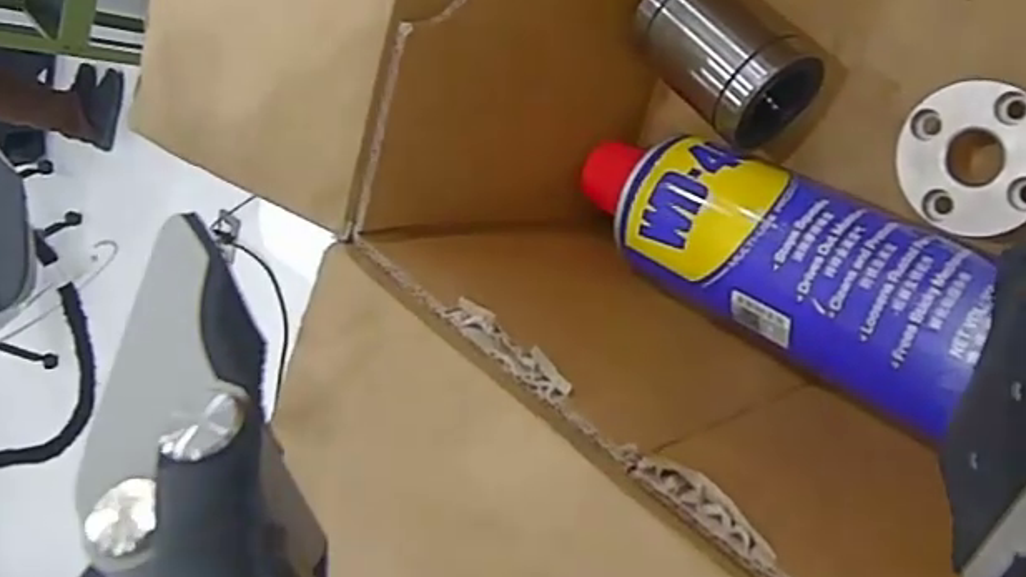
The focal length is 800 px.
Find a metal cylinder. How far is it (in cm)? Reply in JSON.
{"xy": [719, 47], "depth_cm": 31.6}
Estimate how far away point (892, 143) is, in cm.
32.2
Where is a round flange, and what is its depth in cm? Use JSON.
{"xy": [970, 115], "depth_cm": 28.1}
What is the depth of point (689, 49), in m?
0.32
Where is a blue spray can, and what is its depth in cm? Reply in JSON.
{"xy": [875, 303], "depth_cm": 26.1}
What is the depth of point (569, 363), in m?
0.27
